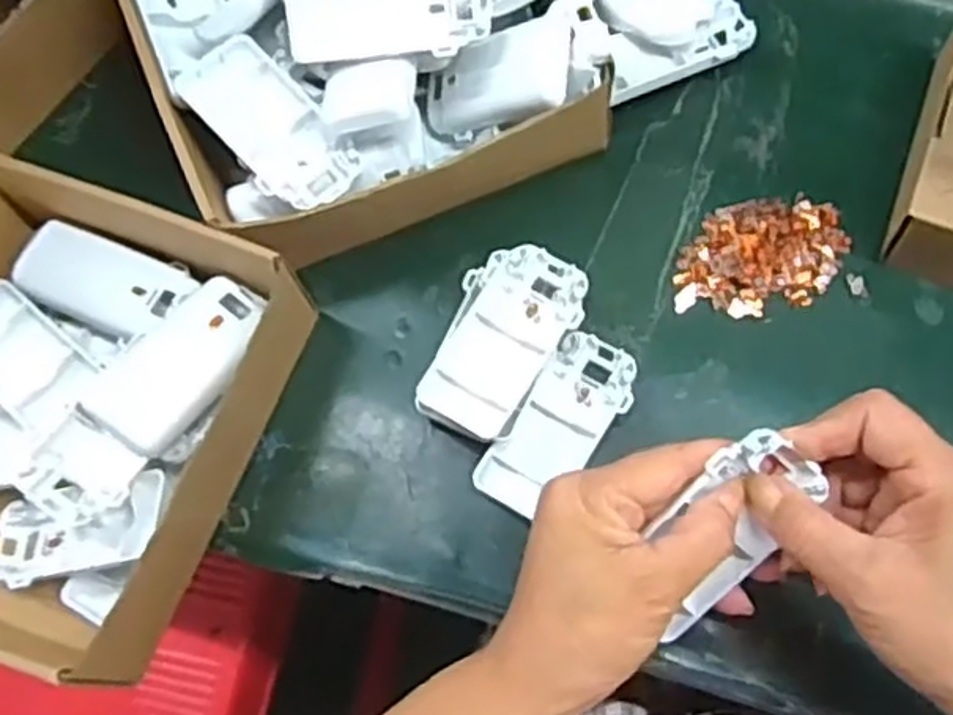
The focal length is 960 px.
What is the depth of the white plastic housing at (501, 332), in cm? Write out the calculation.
Edges: (546, 250), (456, 431)
Actual span ≈ 9.8 cm
Span in the image = √((546 - 456)² + (431 - 250)²) = 202 px
Depth = focal length × actual span / span in the image = 960 × 9.8 / 202 = 46.6 cm
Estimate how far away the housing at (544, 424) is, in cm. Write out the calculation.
Edges: (614, 347), (504, 507)
Actual span ≈ 9.7 cm
Span in the image = √((614 - 504)² + (507 - 347)²) = 194 px
Depth = focal length × actual span / span in the image = 960 × 9.7 / 194 = 48.0 cm
